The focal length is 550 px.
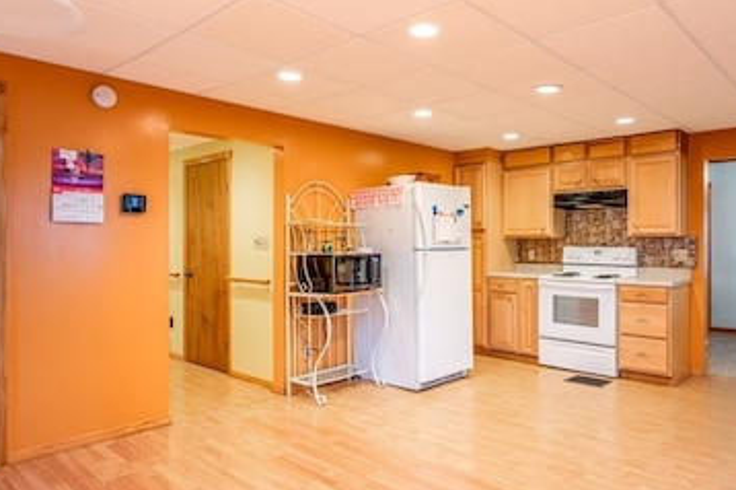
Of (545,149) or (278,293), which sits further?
(545,149)

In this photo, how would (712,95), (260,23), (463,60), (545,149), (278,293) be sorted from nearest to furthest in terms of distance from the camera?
(260,23), (463,60), (712,95), (278,293), (545,149)

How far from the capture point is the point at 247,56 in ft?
10.3

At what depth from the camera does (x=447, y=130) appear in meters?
5.22

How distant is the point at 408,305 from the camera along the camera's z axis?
4.76 meters

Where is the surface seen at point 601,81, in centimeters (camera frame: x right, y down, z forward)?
(152, -106, 349)

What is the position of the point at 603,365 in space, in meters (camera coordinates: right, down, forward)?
(2.25, 1.14, 5.16)

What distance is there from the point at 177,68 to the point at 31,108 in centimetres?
85

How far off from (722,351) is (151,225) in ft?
20.8

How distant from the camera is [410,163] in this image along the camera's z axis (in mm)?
5868

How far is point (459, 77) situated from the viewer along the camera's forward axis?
3468mm

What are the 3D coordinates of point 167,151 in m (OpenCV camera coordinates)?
(-1.37, -0.64, 3.90)

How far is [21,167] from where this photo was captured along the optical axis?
329cm

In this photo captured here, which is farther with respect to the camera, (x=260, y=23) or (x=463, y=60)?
(x=463, y=60)

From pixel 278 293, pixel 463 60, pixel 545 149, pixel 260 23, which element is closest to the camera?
pixel 260 23

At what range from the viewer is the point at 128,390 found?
12.3ft

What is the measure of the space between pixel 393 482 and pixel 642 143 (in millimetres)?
4050

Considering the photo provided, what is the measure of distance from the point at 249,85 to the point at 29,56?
124 cm

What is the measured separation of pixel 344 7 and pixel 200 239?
3756mm

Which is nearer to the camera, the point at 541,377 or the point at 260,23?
the point at 260,23

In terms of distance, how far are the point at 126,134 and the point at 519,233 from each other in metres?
4.21

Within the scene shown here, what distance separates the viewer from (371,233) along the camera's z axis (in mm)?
5064

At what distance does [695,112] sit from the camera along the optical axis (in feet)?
14.1
